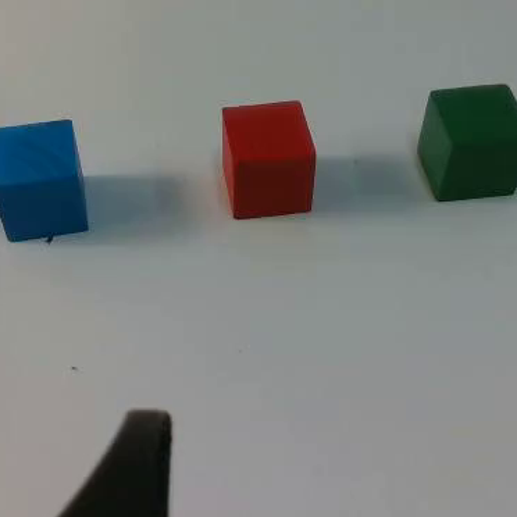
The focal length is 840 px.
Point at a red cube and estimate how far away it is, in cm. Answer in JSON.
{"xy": [268, 150], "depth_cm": 48.7}
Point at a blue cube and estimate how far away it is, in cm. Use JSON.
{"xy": [36, 185], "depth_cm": 47.9}
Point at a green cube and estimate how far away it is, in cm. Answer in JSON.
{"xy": [476, 138], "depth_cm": 48.7}
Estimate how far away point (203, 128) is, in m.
0.577
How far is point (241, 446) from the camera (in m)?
0.418
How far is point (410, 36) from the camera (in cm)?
63.6
